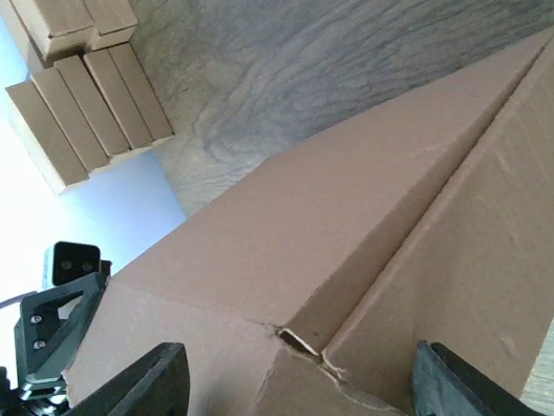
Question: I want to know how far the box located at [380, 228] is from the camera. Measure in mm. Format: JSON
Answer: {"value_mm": 105}

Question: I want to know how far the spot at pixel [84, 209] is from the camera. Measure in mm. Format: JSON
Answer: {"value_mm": 724}

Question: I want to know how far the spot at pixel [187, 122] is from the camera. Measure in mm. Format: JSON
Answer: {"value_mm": 551}

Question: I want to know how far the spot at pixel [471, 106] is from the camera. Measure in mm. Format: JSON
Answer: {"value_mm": 148}

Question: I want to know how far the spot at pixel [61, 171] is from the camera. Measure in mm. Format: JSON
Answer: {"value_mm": 525}

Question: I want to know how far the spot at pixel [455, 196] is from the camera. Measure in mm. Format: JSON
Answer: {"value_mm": 114}

